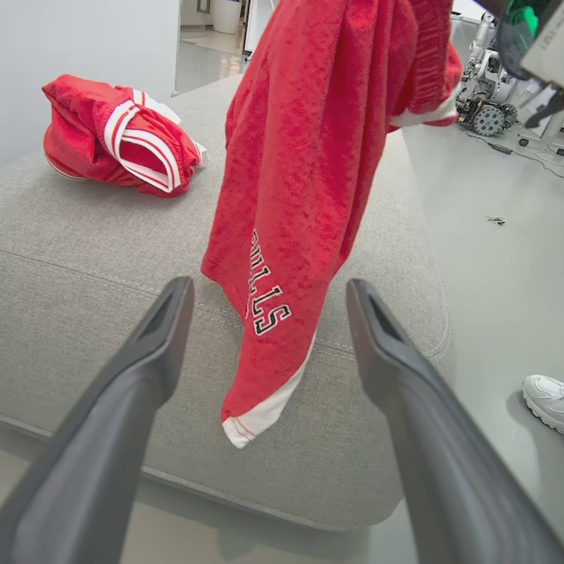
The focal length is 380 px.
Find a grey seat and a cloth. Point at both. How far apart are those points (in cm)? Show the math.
Grey seat: at (50, 251), depth ≈ 34.3 cm
Cloth: at (117, 142), depth ≈ 33.4 cm
Offset across the image ≈ 11.6 cm
Depth offset = 34.3 − 33.4 = 0.9 cm
Straight-line distance = √(offset across the image² + depth offset²) = √(11.6² + 0.9²) = 11.6 cm
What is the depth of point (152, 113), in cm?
36.5
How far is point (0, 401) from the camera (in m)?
0.419
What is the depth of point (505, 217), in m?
1.546
